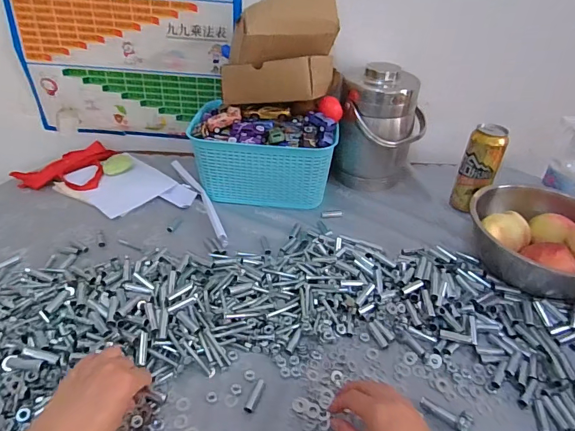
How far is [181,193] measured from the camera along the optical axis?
2.632 feet

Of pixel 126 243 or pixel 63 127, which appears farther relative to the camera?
pixel 63 127

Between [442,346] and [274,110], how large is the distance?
0.498 metres

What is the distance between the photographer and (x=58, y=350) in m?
0.478

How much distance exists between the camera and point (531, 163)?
2.790ft

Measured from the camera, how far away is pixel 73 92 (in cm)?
89.2

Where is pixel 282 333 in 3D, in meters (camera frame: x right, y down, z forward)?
(-0.007, 0.158, 0.537)

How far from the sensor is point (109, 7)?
789 millimetres

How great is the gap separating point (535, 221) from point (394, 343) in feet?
1.130

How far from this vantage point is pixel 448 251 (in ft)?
2.237

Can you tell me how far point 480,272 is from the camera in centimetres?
62.3

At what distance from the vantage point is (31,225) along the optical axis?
2.370 ft

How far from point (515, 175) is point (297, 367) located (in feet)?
2.258

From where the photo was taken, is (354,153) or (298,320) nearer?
(298,320)

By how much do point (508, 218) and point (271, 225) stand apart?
404 millimetres

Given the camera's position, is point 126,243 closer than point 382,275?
No

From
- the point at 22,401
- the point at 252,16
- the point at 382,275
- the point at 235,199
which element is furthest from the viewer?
the point at 235,199

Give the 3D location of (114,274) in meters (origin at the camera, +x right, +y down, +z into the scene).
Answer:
(-0.258, 0.089, 0.599)

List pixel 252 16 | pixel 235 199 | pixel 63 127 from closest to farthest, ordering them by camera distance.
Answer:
pixel 252 16 < pixel 235 199 < pixel 63 127

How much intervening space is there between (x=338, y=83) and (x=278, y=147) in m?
0.202

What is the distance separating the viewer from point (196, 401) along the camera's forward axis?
1.534ft

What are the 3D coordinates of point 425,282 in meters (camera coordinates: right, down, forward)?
(0.201, 0.097, 0.584)

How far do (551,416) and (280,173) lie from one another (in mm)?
523
